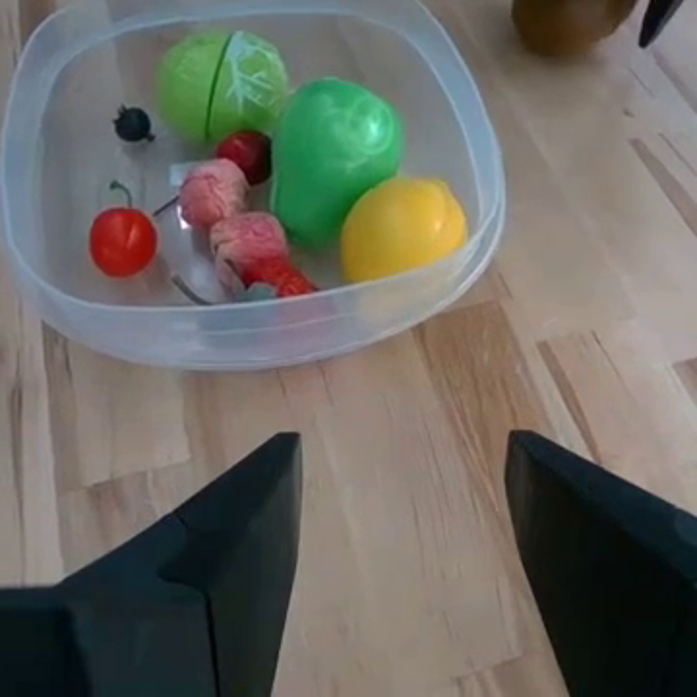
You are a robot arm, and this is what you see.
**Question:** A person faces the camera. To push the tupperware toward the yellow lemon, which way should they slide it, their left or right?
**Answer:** left

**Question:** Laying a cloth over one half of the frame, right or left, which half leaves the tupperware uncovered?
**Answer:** right

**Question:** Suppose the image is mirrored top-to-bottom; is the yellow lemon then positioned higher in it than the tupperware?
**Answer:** yes

